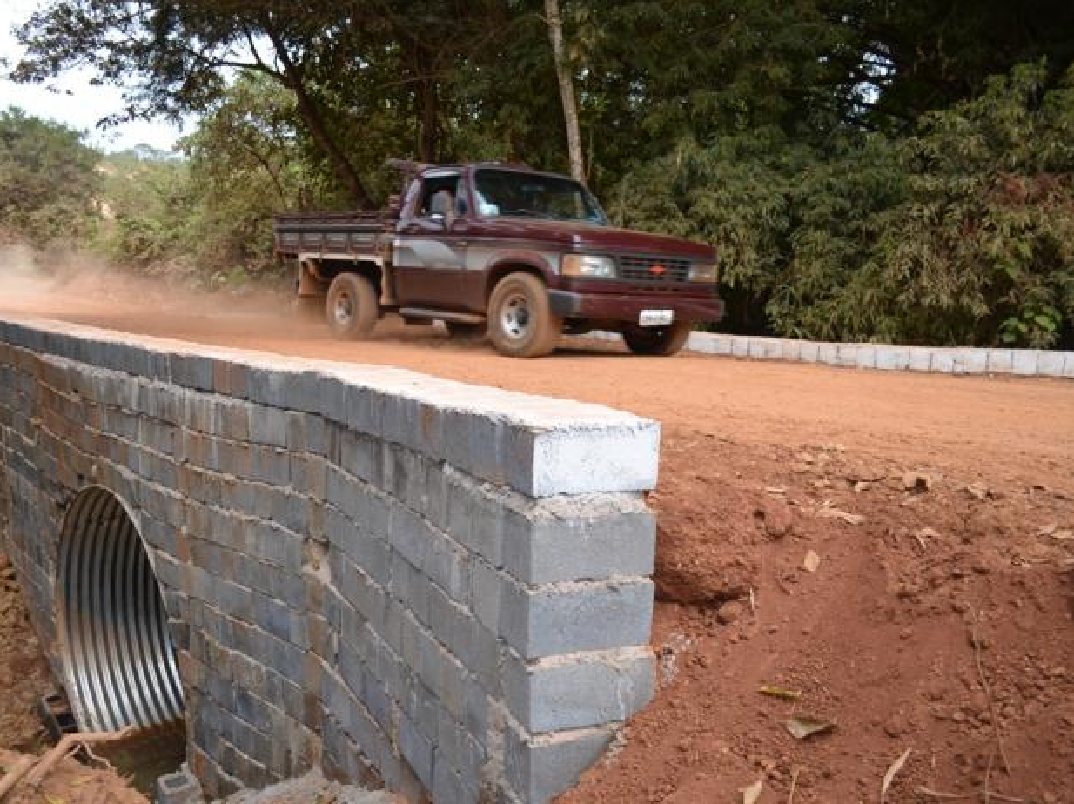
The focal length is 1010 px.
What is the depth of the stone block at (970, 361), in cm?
926.6
